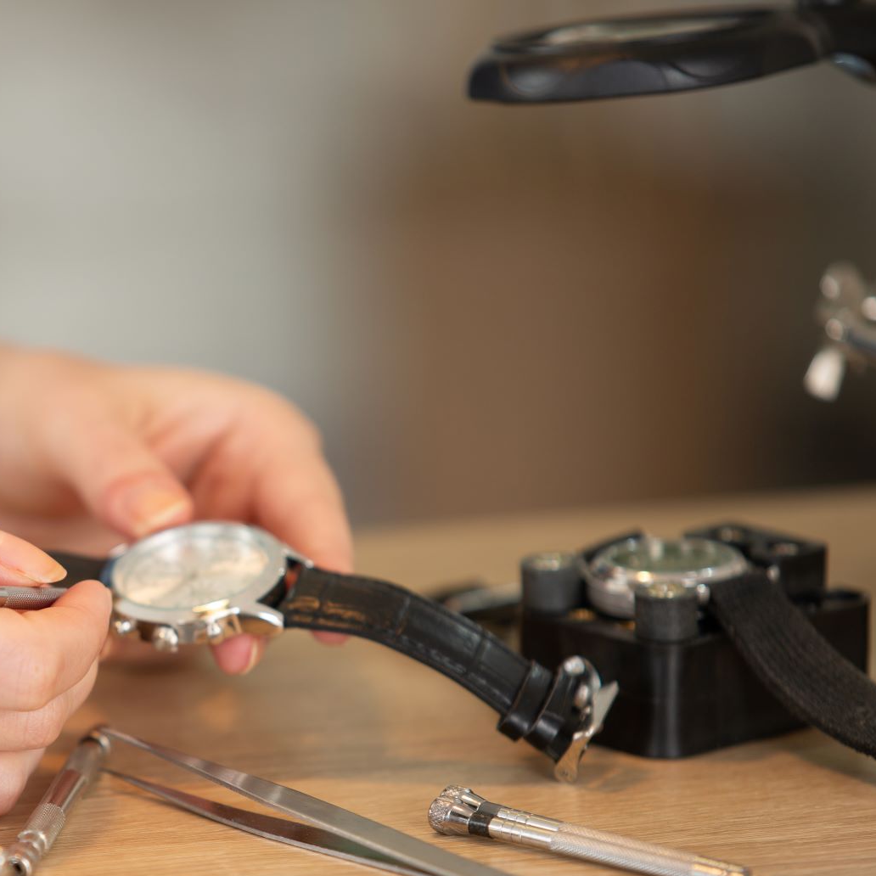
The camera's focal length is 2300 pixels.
Query: Now find how far the metal screwdriver at (593, 845) is from the magnifier lens at (634, 31). Measure in m. Return JSON.
Result: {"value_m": 0.206}
Query: Give the depth of the magnifier lens relative to the camera. Measure in m. Return JSON.
Result: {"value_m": 0.568}
Query: Check the length of the watch holder block. Measure in m. Return JSON.
Result: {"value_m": 0.082}
Query: Based on this photo, what's the distance between the watch holder block at (702, 660) and the tweezers at (329, 826)? Measure in m. Return JSON.
Result: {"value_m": 0.109}
